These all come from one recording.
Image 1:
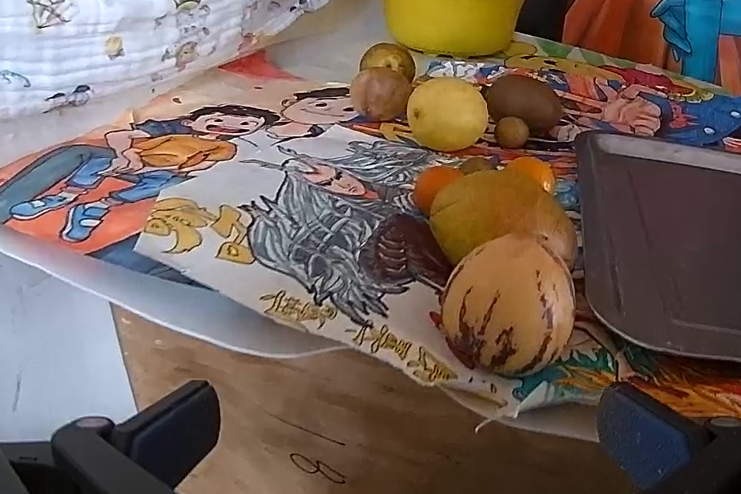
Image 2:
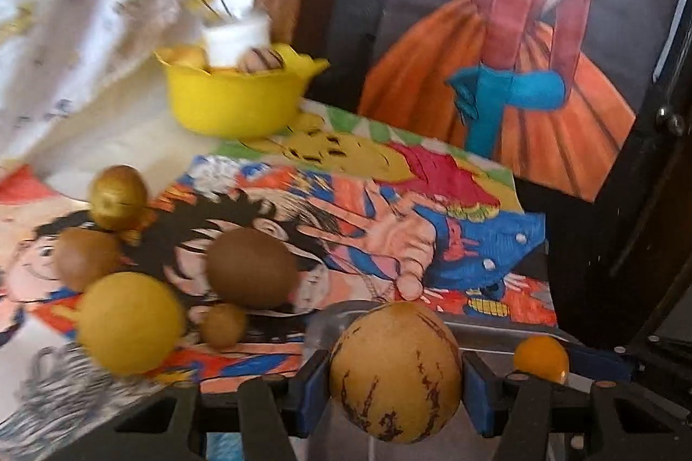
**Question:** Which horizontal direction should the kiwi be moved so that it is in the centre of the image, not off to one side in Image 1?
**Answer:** left

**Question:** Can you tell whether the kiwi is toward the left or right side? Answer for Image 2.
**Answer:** left

